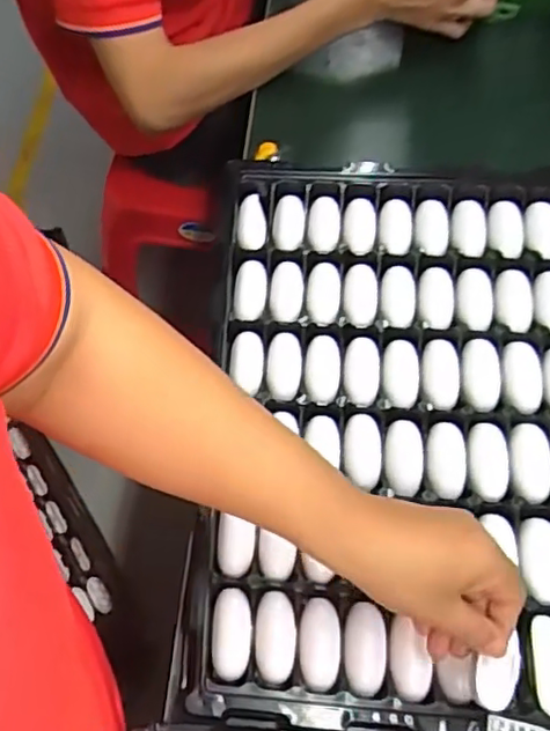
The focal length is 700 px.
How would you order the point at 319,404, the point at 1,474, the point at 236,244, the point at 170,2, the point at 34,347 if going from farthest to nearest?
the point at 170,2 > the point at 236,244 > the point at 319,404 > the point at 34,347 > the point at 1,474

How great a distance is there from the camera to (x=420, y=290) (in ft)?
2.040

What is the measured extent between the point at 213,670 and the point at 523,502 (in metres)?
0.256

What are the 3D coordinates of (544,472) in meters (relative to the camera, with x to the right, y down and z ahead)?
(0.195, 0.083, 0.556)

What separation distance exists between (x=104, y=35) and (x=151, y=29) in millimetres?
46

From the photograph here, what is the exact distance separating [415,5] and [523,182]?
21.8 centimetres

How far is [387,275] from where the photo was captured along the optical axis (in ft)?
2.055

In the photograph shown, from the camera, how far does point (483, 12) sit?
76.4 centimetres

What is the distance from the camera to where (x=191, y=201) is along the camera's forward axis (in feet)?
3.483

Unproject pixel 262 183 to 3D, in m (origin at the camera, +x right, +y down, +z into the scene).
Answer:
(-0.016, -0.162, 0.655)

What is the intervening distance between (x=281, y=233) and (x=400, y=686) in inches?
14.73

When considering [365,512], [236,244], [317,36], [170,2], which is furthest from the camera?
[170,2]

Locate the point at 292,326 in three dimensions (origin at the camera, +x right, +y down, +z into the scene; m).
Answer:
(0.010, -0.030, 0.597)

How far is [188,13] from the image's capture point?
2.883ft

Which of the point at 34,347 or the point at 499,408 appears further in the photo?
the point at 499,408

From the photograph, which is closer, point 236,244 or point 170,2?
point 236,244

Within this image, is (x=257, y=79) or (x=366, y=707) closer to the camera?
(x=366, y=707)

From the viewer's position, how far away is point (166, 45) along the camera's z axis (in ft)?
2.370

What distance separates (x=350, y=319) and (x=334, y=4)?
339 millimetres

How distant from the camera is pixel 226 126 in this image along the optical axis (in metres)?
0.987

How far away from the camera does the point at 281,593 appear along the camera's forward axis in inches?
19.71

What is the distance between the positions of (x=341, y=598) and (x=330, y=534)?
5.60 inches

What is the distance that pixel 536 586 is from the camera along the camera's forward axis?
1.697 feet
